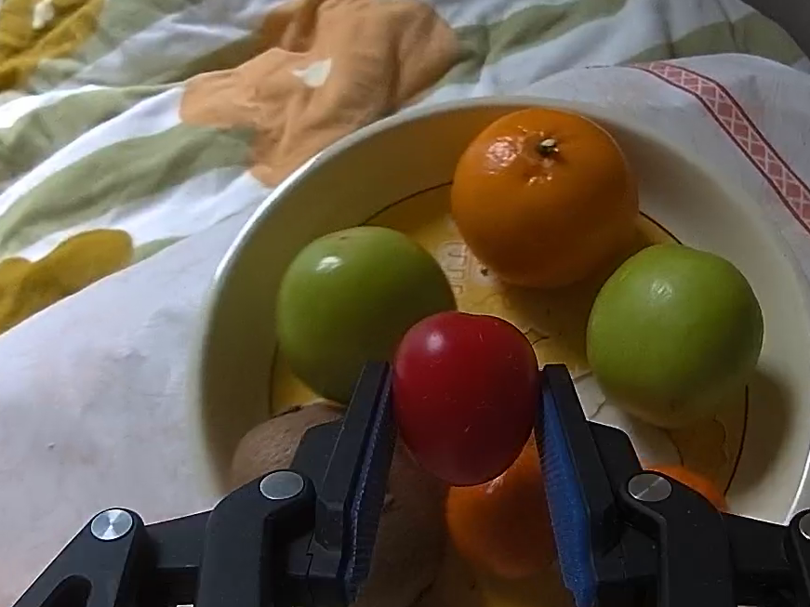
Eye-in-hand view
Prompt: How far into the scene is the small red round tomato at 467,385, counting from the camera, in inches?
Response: 4 in, roughly.

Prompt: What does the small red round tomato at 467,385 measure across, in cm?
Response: That'd be about 3 cm.

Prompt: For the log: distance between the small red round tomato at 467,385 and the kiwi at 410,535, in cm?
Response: Around 6 cm, point to point.

